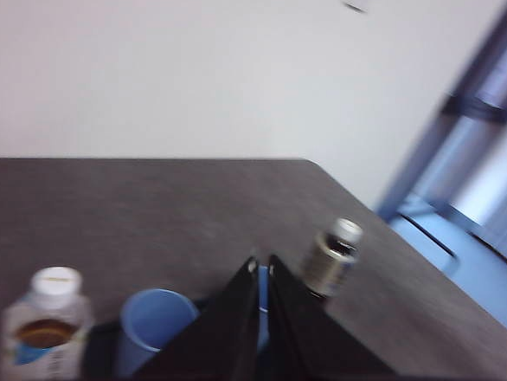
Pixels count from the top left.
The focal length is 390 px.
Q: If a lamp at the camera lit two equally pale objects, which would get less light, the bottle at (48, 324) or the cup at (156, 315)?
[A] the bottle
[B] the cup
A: [B]
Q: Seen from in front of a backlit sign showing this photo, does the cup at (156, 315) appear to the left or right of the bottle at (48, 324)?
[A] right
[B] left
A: [A]
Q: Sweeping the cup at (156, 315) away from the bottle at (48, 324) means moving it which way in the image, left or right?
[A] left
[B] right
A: [B]
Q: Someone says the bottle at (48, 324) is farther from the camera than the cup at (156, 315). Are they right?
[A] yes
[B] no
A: [B]
